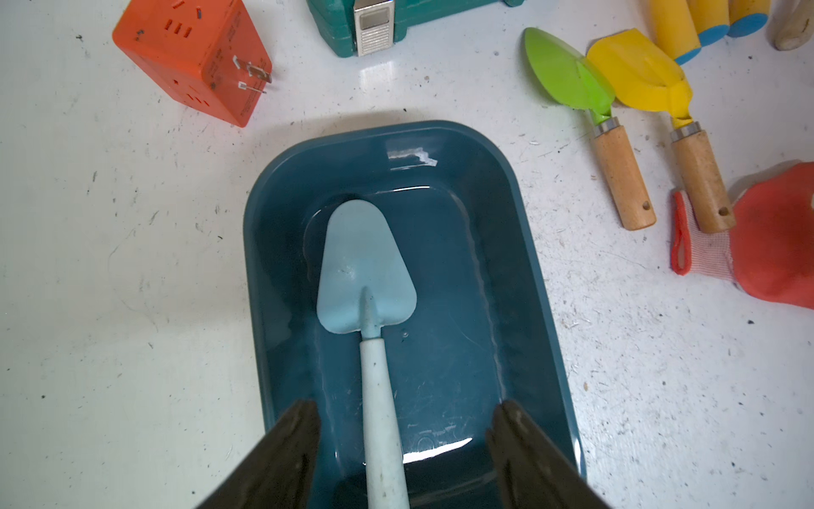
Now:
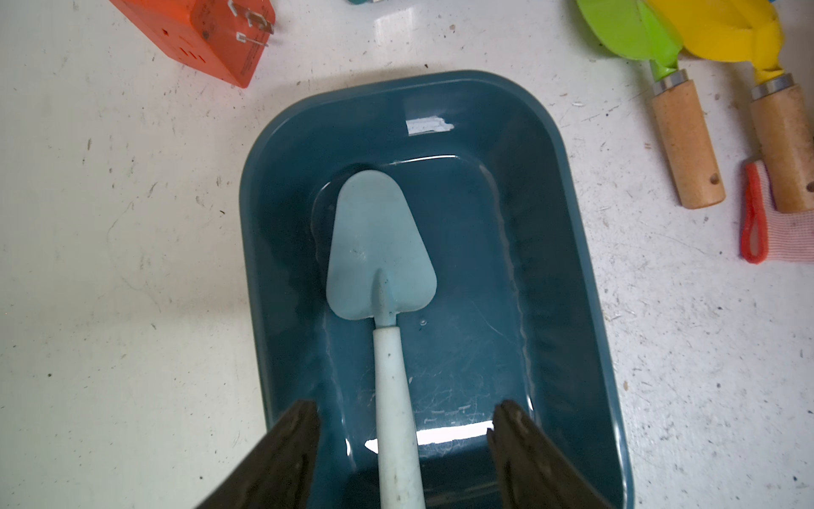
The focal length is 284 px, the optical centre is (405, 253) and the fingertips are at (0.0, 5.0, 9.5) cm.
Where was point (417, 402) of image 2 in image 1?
[400, 408]
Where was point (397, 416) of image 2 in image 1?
[382, 419]
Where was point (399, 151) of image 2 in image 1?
[382, 183]
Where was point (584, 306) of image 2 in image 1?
[539, 314]
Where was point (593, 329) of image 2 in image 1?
[546, 333]
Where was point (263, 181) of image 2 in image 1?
[263, 211]
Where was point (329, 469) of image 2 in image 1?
[320, 476]
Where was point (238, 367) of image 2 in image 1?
[232, 382]
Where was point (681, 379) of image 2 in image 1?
[633, 379]
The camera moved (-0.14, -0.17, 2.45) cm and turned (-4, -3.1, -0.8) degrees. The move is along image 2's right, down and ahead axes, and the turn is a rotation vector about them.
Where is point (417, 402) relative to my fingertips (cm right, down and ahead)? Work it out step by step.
Same point in image 1: (400, 408)
Lens distortion: small
Corrected for the turn = (400, 408) rotated by (4, 3.1, 0.8) degrees = (413, 383)
Disparity in y = 383 - 402 = -19 px
Pixels from centre = 383 - 253 = 130 px
Depth = (focal length · move down - pixels from centre · move ahead) / disparity = (284 · (-0.17) - 130 · 2.45) / (-19) = (-48.28 - 318.5) / (-19) = -366.78 / (-19) = 19.3 cm
Right of the camera ≈ 0.8 cm
Down from the camera ≈ 9.5 cm
From the fingertips = (right, down, depth) - fingertips = (0.8, 9.5, 19.3) - (0.0, 5.0, 9.5) = (0.8, 4.5, 9.8) cm
Is that point where the fingertips would close? no
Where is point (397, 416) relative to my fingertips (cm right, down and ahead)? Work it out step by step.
Same point in image 1: (382, 419)
Lens distortion: small
Corrected for the turn = (382, 419) rotated by (4, 3.1, 0.8) degrees = (396, 393)
Disparity in y = 393 - 416 = -23 px
Pixels from centre = 393 - 253 = 140 px
Depth = (focal length · move down - pixels from centre · move ahead) / disparity = (284 · (-0.17) - 140 · 2.45) / (-23) = (-48.28 - 343) / (-23) = -391.28 / (-23) = 17.0 cm
Right of the camera ≈ -0.5 cm
Down from the camera ≈ 9.1 cm
From the fingertips = (right, down, depth) - fingertips = (-0.5, 9.1, 17.0) - (0.0, 5.0, 9.5) = (-0.5, 4.1, 7.5) cm
Is that point where the fingertips would close? no
